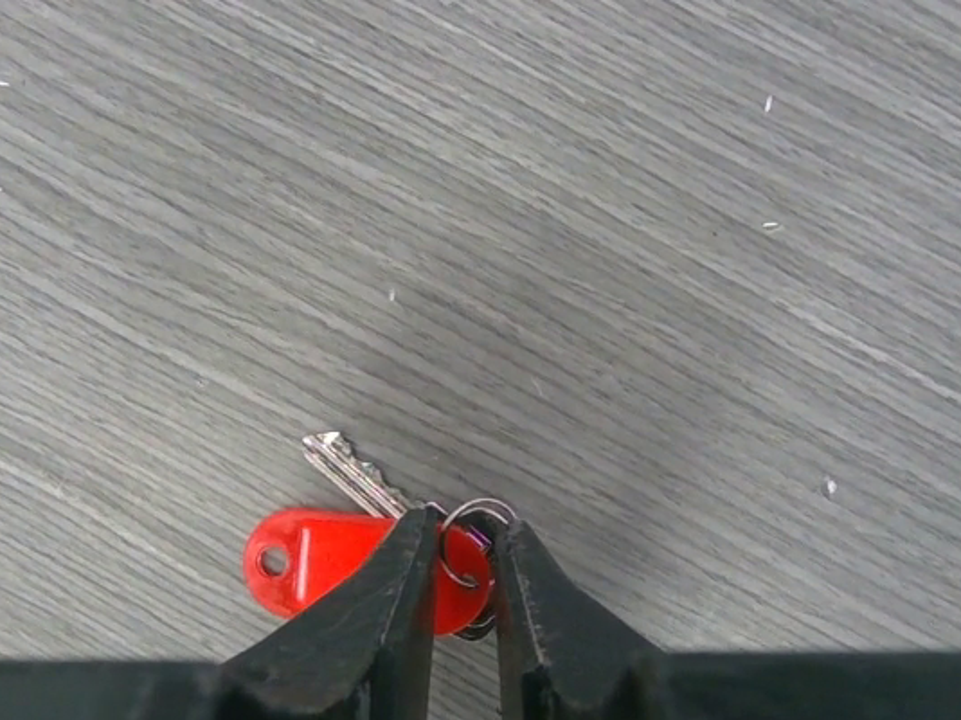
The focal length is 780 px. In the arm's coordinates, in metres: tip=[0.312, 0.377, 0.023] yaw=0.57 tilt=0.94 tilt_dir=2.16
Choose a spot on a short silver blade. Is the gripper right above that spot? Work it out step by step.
Short silver blade: pixel (351, 468)
Where the gripper would land: (463, 534)
Error right in the image ≈ -0.023 m
Error up in the image ≈ 0.012 m
Image right, in the arm's axes = (cos(yaw), sin(yaw)) = (cos(0.57), sin(0.57)) = (0.842, 0.540)
Image up, in the arm's axes = (-sin(yaw), cos(yaw)) = (-0.540, 0.842)
Move = error right * image right + error up * image up = -0.023 * (0.842, 0.540) + 0.012 * (-0.540, 0.842) = (-0.026, -0.002) m
Target = tip + move = (0.312, 0.377) + (-0.026, -0.002) = (0.286, 0.375) m
Distance to move = sqrt((-0.026)^2 + (-0.002)^2) = 0.026 m
Lined up (within 0.02 m)? 0.026 >= 0.02, so no
